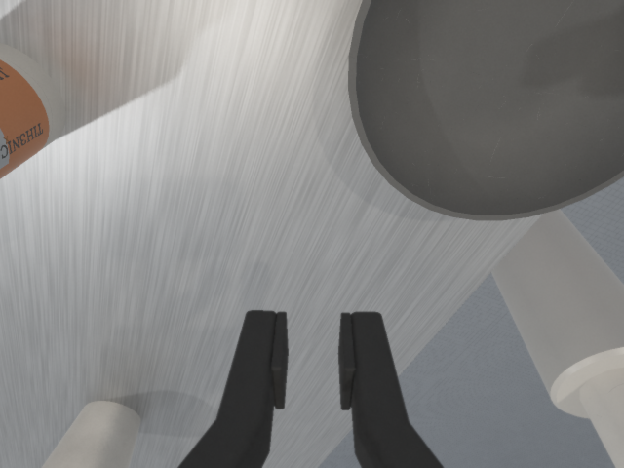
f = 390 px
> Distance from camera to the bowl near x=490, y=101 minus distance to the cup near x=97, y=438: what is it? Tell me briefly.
Close to -15.2 centimetres.
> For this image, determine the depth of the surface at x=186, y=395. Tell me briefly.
35.4 centimetres.
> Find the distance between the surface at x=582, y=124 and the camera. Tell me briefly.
About 18.0 centimetres from the camera.
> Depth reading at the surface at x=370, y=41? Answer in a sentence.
I'd estimate 15.5 centimetres.
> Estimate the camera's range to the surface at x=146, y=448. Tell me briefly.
Depth: 41.9 centimetres.
